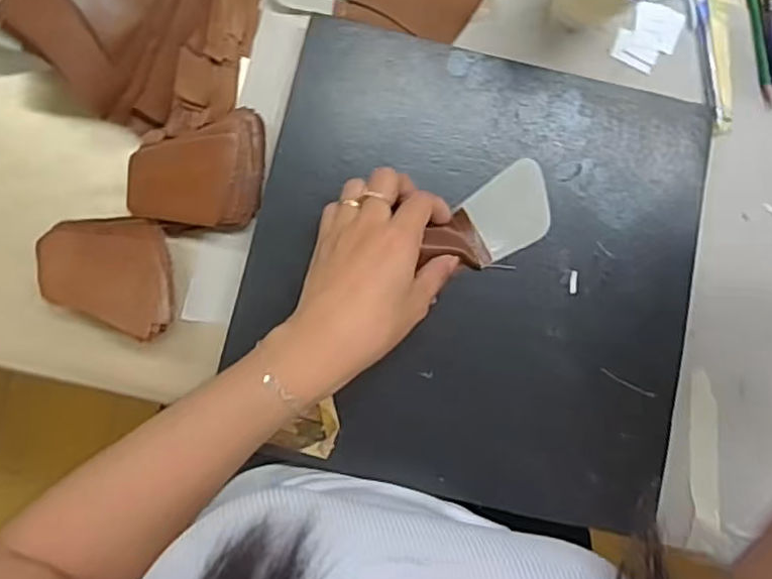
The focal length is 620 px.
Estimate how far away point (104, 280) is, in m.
0.41
